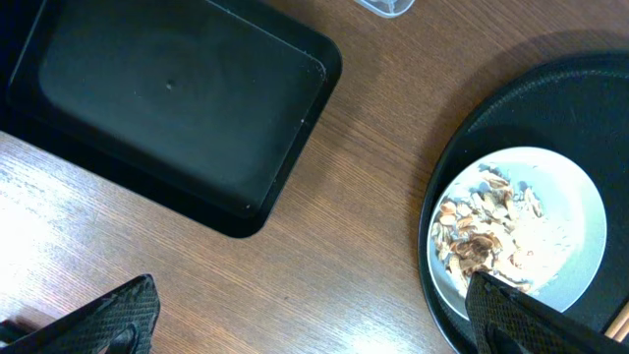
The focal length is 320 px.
How far sideways, vertically and forward or back is the black tray at pixel 182,85 from the tool tip (meters)? Roughly is fine. Answer in JSON. Positive means right and up and forward.
Answer:
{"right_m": -0.12, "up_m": 0.02, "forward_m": 0.23}
If the gripper moves 0.5m in the direction it points, is it still short of the bowl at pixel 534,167, or not? Answer in JSON.
Answer:
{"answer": false}
The bowl is on the left or the right of the end effector? Answer in JSON.
Answer:
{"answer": "right"}
